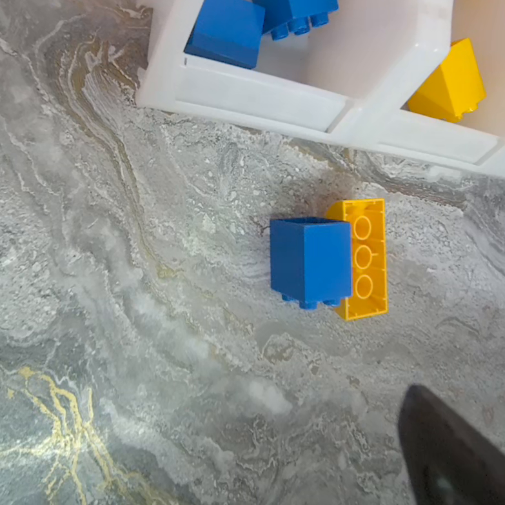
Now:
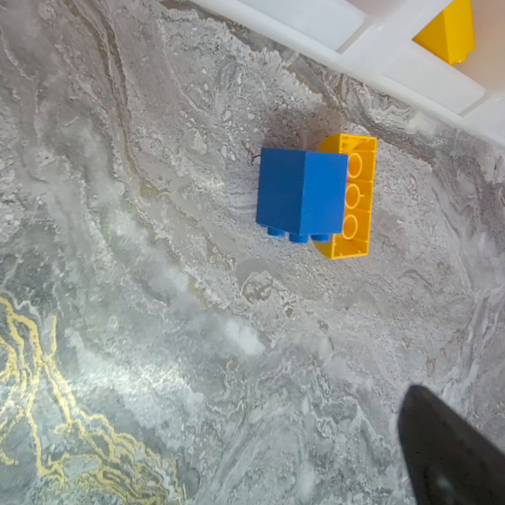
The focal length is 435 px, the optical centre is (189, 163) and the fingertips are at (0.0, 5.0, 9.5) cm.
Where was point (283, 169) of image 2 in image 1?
[286, 241]
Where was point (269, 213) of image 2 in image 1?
[280, 281]
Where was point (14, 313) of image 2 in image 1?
[56, 388]
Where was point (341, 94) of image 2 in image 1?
[349, 157]
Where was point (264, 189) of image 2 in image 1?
[275, 257]
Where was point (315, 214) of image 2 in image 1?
[320, 282]
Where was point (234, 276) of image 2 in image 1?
[253, 340]
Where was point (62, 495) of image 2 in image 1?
out of view
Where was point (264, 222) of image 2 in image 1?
[277, 288]
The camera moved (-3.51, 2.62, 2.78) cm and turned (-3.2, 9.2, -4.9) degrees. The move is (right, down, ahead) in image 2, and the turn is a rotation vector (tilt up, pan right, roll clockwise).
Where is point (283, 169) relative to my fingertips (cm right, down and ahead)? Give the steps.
In image 1: (286, 241)
Lens distortion: small
Without the rotation = (286, 241) rotated by (3.2, -9.2, 4.9) degrees = (208, 220)
Disparity in x = 208 - 283 = -75 px
Pixels from centre = 208 - 189 = 19 px
Depth = (focal length * move right - pixels from centre * move ahead) / disparity = (435 * (-3.51) - 19 * 2.78) / (-75) = (-1526.85 - 52.82) / (-75) = -1579.67 / (-75) = 21.1 cm
Right of the camera = (x - centre x) * depth / focal length = (283 - 189) * 21.1 / 435 = 4.6 cm
Down from the camera = (y - centre y) * depth / focal length = (169 - 163) * 21.1 / 435 = 0.3 cm
From the fingertips = (right, down, depth) - fingertips = (4.6, 0.3, 21.1) - (0.0, 5.0, 9.5) = (4.6, -4.7, 11.6) cm
Is that point where the fingertips would close? no
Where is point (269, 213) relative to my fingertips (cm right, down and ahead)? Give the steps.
In image 1: (280, 281)
Lens distortion: small
Without the rotation = (280, 281) rotated by (3.2, -9.2, 4.9) degrees = (199, 258)
Disparity in x = 199 - 269 = -70 px
Pixels from centre = 199 - 189 = 10 px
Depth = (focal length * move right - pixels from centre * move ahead) / disparity = (435 * (-3.51) - 10 * 2.78) / (-70) = (-1526.85 - 27.8) / (-70) = -1554.65 / (-70) = 22.2 cm
Right of the camera ~ 4.1 cm
Down from the camera ~ 2.4 cm
From the fingertips = (right, down, depth) - fingertips = (4.1, 2.4, 22.2) - (0.0, 5.0, 9.5) = (4.1, -2.6, 12.7) cm
Is that point where the fingertips would close? no
